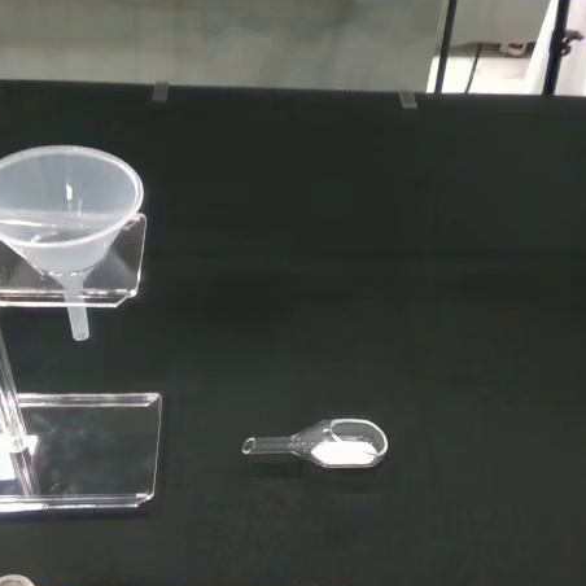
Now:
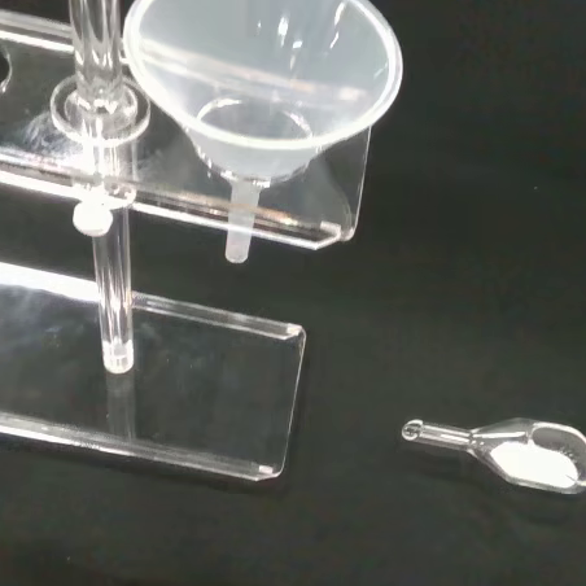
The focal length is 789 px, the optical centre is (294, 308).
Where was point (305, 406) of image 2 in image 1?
[167, 448]
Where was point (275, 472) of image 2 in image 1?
[148, 495]
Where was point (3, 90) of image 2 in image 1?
out of view
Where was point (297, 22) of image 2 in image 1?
[77, 180]
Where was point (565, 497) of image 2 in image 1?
[368, 470]
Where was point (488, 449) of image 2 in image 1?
[308, 448]
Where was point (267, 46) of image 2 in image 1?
[65, 193]
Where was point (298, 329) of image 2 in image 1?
[156, 396]
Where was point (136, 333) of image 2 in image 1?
[28, 422]
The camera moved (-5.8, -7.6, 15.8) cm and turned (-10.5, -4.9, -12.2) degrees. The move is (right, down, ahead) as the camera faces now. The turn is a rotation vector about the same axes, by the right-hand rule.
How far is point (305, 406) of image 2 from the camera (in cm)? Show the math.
Match in image 1: (167, 448)
Lens distortion: small
With the camera's turn undone = (167, 448) rotated by (10.5, 4.9, 12.2) degrees = (225, 280)
Parallax in y = 280 - 406 = -126 px
Pixels from centre = 280 - 308 = -28 px
Depth = (focal length * move down - pixels from centre * move ahead) / parallax = (789 * (-7.6) - (-28) * 15.8) / (-126) = (-5996.4 - (-442.4)) / (-126) = -5554 / (-126) = 44.1 cm
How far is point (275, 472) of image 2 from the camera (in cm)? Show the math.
Match in image 1: (148, 495)
Lens distortion: small
With the camera's turn undone = (148, 495) rotated by (10.5, 4.9, 12.2) degrees = (199, 320)
Parallax in y = 320 - 472 = -152 px
Pixels from centre = 320 - 308 = 12 px
Depth = (focal length * move down - pixels from centre * move ahead) / parallax = (789 * (-7.6) - 12 * 15.8) / (-152) = (-5996.4 - 189.6) / (-152) = -6186 / (-152) = 40.7 cm
